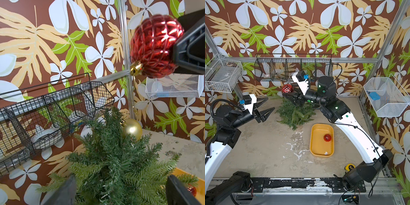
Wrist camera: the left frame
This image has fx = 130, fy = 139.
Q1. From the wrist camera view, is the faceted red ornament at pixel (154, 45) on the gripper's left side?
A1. no

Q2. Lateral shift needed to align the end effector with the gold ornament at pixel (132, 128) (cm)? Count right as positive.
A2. +2.4

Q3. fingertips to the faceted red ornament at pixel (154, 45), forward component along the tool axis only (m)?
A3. 0.059

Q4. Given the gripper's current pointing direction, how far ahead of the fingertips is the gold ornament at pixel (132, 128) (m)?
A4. 0.179

